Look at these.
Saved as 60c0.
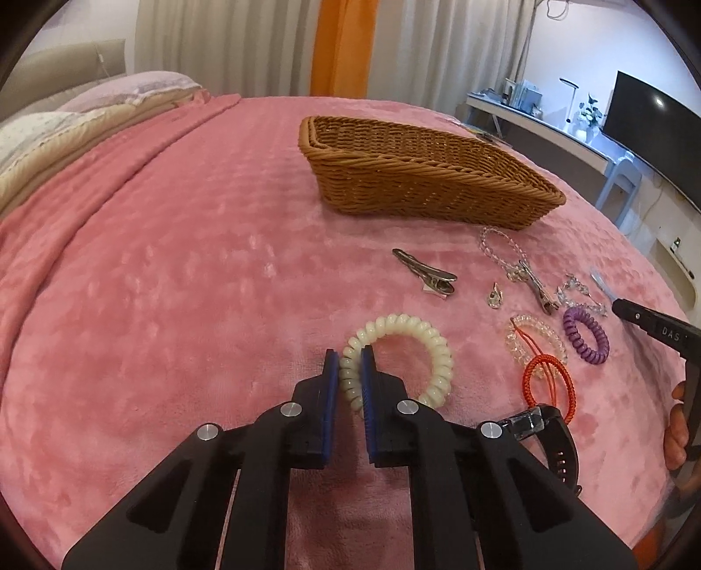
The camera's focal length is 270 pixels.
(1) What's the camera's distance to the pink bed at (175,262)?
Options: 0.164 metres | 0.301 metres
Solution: 0.164 metres
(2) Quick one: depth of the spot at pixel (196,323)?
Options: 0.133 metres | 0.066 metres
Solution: 0.133 metres
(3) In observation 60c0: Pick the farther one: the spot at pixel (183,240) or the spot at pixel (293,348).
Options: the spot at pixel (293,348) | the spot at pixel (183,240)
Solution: the spot at pixel (183,240)
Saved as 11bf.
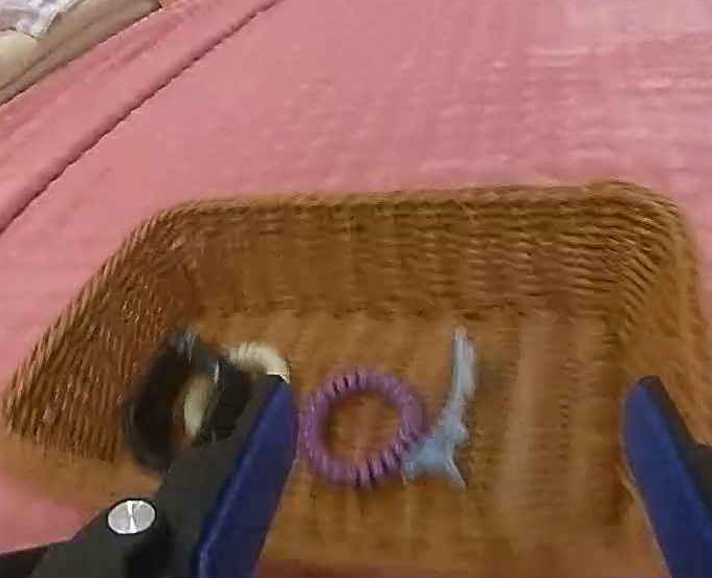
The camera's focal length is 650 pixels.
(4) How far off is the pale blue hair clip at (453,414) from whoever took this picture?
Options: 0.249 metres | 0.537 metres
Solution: 0.249 metres
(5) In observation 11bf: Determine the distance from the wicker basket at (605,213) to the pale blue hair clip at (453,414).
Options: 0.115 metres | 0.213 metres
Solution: 0.115 metres
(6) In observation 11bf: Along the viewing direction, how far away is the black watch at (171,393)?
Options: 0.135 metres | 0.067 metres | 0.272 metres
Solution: 0.272 metres
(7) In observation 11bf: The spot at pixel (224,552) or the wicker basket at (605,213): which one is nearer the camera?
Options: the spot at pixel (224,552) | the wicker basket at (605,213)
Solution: the spot at pixel (224,552)
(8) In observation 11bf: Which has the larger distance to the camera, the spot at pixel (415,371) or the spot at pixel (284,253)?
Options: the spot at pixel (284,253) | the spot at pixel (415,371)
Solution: the spot at pixel (284,253)
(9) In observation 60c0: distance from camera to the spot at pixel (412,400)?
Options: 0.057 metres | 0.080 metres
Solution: 0.080 metres
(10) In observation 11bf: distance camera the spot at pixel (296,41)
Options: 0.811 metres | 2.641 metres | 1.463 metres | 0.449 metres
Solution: 0.811 metres
